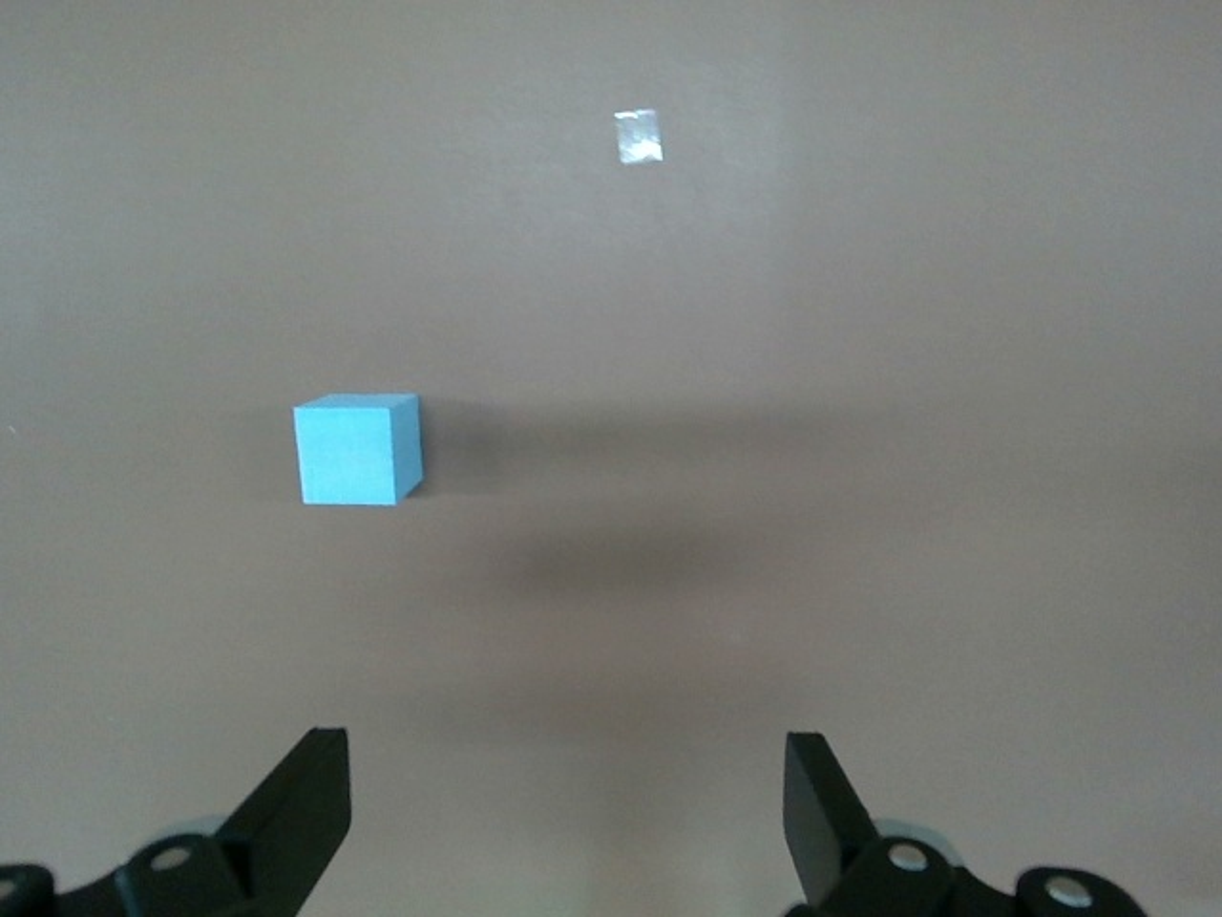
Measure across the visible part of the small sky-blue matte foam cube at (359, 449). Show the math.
Real span ≈ 7.6 cm
Endpoints: (298, 449), (421, 449)
Span in the image = 421 − 298 = 123 px
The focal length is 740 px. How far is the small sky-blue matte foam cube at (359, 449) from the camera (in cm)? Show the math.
Distance = focal length × real span ÷ span in the image = 740 × 7.6 ÷ 123 = 45.7 cm
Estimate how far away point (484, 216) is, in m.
0.464
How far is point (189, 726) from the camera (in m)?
0.576
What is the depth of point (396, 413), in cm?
46.3
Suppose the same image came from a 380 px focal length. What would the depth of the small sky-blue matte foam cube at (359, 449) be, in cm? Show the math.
Distance = focal length × real span ÷ span in the image = 380 × 7.6 ÷ 123 = 23.5 cm
